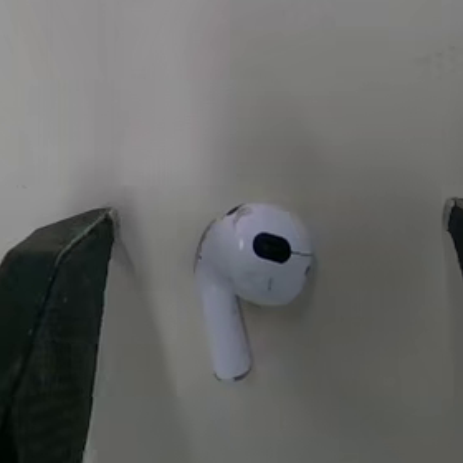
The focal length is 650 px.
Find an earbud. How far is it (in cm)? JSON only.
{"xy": [253, 253], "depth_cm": 9.7}
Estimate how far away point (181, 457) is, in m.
0.11
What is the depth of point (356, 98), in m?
0.10
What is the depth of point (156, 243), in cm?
10.4
